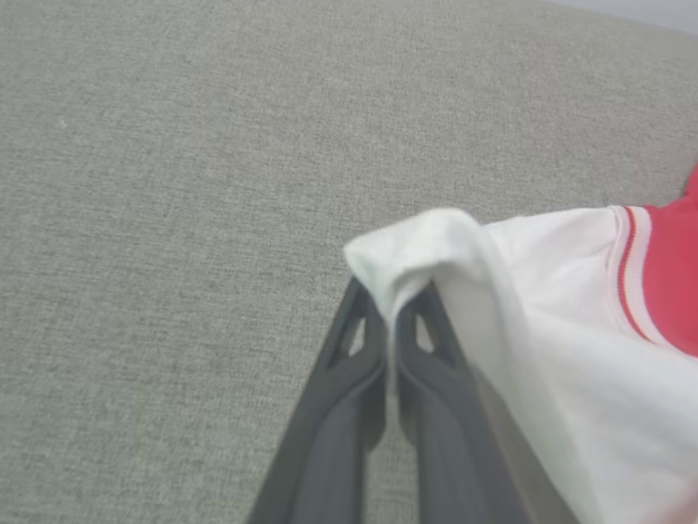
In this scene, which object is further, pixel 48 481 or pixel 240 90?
pixel 240 90

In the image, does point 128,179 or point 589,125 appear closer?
point 128,179

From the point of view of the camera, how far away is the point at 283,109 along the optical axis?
26.3cm

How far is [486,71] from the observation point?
30.6cm

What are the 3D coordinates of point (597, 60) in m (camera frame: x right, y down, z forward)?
(0.160, -0.131, 0.332)

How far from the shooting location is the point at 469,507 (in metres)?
0.062

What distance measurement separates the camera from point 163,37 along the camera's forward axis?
29.8cm

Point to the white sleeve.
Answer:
(598,359)

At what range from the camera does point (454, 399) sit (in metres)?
0.072

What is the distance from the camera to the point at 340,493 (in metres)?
0.064

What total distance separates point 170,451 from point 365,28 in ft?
0.860

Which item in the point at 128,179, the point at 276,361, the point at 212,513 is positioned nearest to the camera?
the point at 212,513

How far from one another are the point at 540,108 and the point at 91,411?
0.248m

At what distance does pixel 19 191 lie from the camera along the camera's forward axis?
0.720 feet

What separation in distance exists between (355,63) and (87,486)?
23.1cm

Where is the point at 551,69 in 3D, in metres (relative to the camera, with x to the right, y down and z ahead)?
(0.123, -0.117, 0.316)

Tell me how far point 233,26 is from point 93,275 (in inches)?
7.06

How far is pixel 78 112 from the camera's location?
0.822ft
